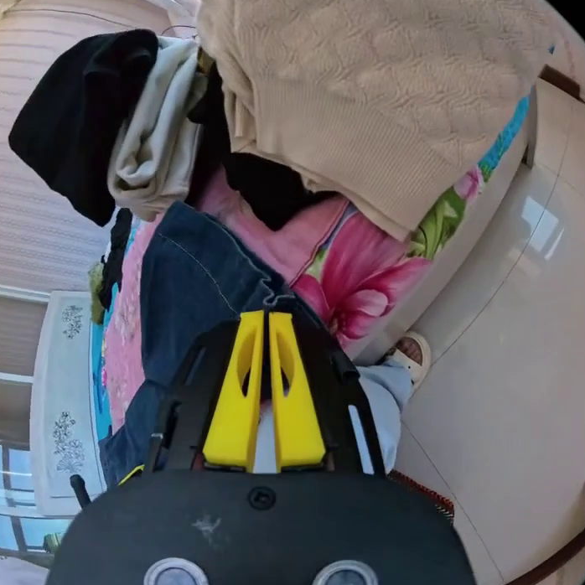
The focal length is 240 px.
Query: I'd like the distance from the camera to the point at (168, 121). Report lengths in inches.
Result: 14.4 inches
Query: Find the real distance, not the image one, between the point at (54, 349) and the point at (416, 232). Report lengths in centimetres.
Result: 295.0 centimetres
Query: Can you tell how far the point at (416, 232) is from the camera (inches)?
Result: 12.6 inches
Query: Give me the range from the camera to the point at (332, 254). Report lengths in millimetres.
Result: 349 millimetres
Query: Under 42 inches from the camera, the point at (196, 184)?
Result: yep
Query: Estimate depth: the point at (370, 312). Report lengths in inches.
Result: 14.5 inches
